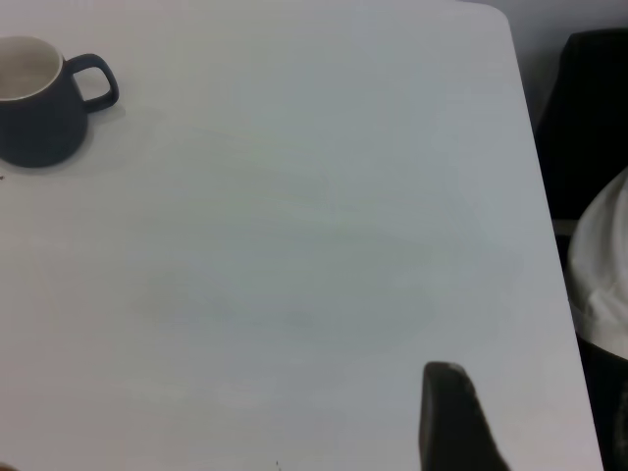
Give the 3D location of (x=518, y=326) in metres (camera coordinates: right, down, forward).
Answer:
(0.180, 0.073, 0.514)

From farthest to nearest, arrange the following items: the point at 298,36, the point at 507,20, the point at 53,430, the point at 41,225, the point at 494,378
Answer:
the point at 507,20, the point at 298,36, the point at 41,225, the point at 494,378, the point at 53,430

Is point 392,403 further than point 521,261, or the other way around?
point 521,261

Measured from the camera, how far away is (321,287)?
1.695ft

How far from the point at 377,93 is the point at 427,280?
0.226 m

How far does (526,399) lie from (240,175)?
318 millimetres

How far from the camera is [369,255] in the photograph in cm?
53.8

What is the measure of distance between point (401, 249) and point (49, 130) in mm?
327

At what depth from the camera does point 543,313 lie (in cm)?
52.2

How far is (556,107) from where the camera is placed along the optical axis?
32.31 inches

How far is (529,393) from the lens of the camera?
484 mm

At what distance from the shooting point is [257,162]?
22.86 inches

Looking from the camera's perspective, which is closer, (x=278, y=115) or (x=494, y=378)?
(x=494, y=378)

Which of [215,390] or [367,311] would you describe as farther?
[367,311]

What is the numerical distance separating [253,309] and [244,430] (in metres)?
0.099

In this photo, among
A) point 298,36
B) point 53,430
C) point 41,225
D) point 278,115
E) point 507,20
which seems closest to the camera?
point 53,430

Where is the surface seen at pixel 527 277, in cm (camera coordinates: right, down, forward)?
(19.7, 3.3, 54.0)

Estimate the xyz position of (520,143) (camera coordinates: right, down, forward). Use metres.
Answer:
(0.220, -0.100, 0.623)

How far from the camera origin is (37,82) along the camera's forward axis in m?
0.563

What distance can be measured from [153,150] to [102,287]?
150 mm

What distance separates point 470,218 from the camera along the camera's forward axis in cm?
56.8

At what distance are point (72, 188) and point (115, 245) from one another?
0.244ft

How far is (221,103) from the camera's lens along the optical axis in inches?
24.23
